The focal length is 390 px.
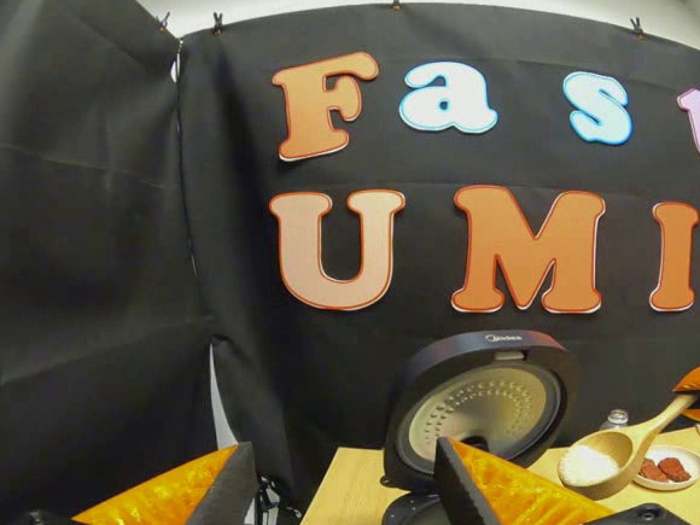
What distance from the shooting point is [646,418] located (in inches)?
28.50

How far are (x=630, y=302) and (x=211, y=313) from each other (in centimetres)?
108.6

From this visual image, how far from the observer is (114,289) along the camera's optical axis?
2.174ft

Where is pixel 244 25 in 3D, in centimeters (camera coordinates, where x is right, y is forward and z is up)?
(-31.7, 95.5, 84.0)

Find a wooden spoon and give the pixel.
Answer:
(617,454)

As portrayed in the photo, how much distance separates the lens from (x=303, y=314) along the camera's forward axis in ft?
3.14

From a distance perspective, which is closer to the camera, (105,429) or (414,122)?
(105,429)

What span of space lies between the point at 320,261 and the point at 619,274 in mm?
735

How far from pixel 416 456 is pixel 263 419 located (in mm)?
742

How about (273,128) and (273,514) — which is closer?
(273,128)

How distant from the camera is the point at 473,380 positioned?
1.203 feet

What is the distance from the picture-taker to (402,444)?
0.39 m

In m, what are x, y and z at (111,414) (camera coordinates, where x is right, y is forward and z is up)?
(-0.443, 0.566, -0.316)

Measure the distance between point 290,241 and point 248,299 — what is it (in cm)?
22.1

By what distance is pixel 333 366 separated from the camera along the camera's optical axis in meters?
0.94

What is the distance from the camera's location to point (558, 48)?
2.580 feet

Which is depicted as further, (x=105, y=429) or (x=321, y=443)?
(x=321, y=443)

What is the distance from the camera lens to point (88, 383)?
0.53 m
